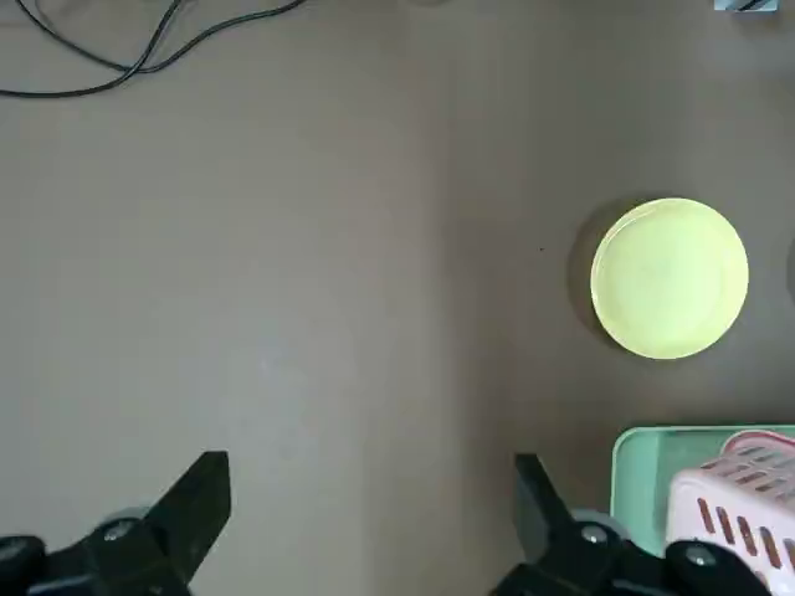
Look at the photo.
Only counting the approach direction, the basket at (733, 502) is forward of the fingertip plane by 198mm.
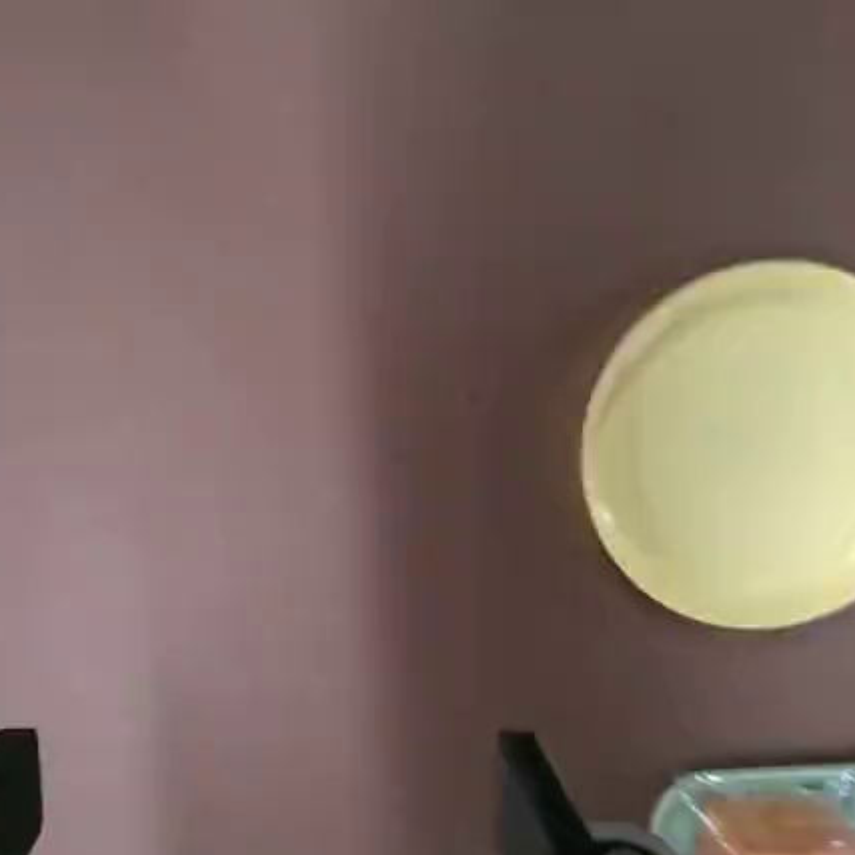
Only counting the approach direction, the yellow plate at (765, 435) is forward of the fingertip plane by 261mm.
